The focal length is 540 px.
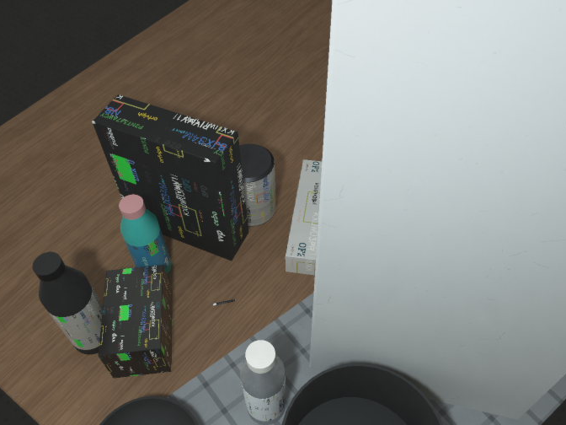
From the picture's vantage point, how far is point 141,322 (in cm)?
65.7

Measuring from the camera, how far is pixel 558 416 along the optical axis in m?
1.35

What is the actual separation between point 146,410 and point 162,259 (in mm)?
200

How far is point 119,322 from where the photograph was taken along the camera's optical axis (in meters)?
0.66

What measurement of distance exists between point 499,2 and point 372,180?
15.1 cm

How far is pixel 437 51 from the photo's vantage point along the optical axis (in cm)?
29.5

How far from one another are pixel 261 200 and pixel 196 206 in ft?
0.35

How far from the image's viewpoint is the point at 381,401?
0.65 metres

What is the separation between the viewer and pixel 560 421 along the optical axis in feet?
4.39

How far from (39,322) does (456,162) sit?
61.4 centimetres

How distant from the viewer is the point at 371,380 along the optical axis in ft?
2.04

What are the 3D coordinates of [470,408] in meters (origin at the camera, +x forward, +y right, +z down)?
(0.657, 0.227, 0.237)

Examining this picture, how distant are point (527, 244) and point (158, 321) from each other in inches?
17.04

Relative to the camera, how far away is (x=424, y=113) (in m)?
0.33

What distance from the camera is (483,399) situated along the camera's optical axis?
0.63 metres

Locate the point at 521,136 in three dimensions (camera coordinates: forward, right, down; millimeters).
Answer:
(325, 143, -46)

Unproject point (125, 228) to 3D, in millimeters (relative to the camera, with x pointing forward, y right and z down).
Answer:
(690, -199, 20)
